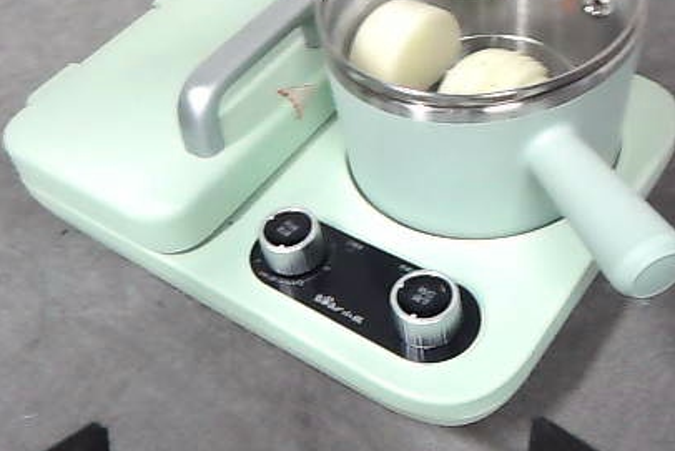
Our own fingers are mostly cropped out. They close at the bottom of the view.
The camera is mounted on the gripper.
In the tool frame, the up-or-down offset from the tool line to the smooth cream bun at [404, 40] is 0.04 m up.
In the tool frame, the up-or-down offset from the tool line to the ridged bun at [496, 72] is 0.03 m up.
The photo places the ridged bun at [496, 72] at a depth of 0.37 m.
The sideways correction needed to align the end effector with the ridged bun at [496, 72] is 0.09 m to the right.
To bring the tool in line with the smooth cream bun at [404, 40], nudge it right.
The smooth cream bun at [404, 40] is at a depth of 0.40 m.
